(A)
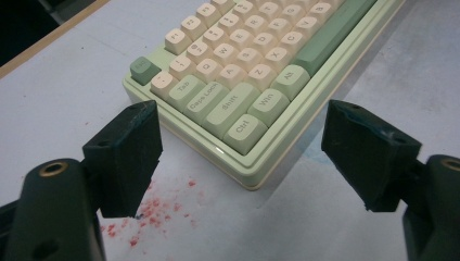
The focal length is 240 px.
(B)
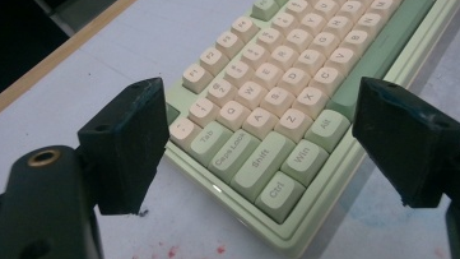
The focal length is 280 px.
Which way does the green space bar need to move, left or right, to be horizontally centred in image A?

left

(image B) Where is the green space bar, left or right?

right

